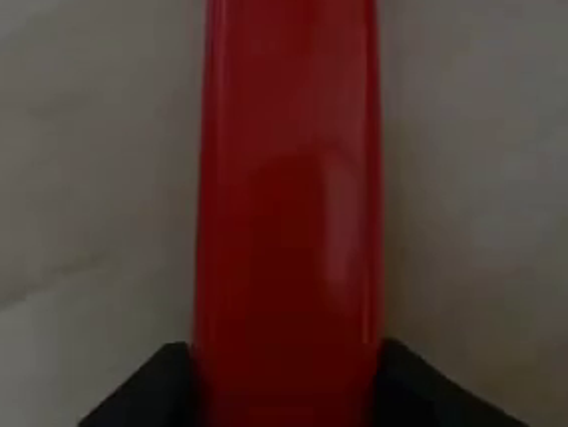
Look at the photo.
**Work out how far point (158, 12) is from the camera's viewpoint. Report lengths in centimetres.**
Around 11.7 cm.

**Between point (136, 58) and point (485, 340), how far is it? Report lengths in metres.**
About 0.080 m, straight-line.

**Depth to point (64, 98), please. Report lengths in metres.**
About 0.119 m from the camera.

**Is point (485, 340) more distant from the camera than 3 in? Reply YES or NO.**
YES

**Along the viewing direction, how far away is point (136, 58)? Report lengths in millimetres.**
Roughly 118 mm.

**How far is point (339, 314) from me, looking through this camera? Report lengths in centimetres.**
Close to 9.9 cm.

